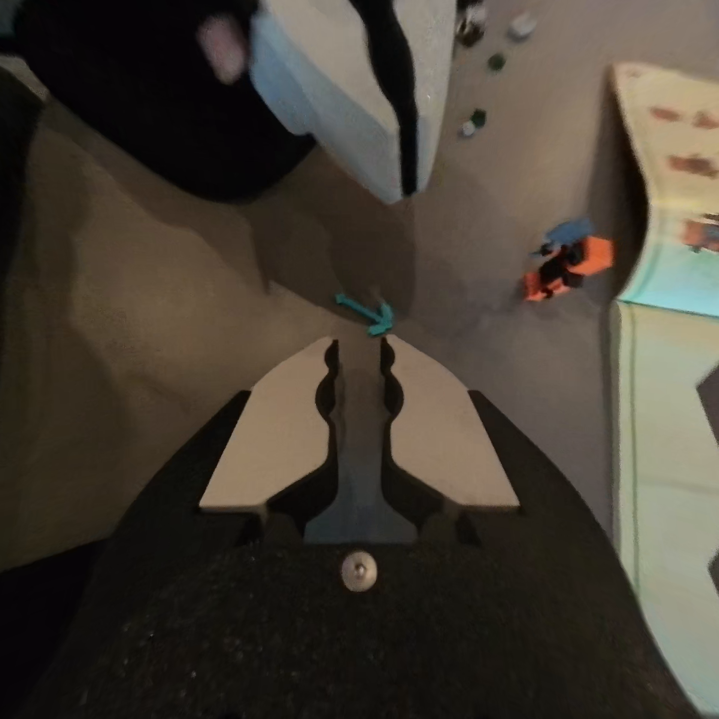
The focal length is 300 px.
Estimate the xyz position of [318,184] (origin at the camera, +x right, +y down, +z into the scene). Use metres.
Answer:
(-0.025, -0.107, 0.185)

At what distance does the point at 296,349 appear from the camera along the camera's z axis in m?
0.165

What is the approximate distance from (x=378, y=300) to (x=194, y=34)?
7.55 inches

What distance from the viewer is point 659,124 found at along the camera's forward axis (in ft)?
0.639

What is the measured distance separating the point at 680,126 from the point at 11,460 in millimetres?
429

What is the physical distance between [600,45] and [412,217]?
0.676 feet

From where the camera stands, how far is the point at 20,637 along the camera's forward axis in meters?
0.118

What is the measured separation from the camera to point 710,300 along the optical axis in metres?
0.172

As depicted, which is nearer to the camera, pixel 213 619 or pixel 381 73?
pixel 213 619

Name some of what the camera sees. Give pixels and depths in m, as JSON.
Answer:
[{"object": "worktop", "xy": [155, 272], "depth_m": 0.169}]

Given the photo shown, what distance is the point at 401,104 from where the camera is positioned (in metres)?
0.092

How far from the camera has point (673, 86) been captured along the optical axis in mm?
212

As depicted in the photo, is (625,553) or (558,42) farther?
(558,42)

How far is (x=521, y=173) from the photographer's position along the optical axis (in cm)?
19.5

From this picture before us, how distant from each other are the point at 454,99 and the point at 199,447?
10.12 inches

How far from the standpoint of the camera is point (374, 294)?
17.4 cm

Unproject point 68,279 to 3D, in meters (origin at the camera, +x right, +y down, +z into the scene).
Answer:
(-0.159, -0.044, 0.165)

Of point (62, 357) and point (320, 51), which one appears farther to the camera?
point (62, 357)
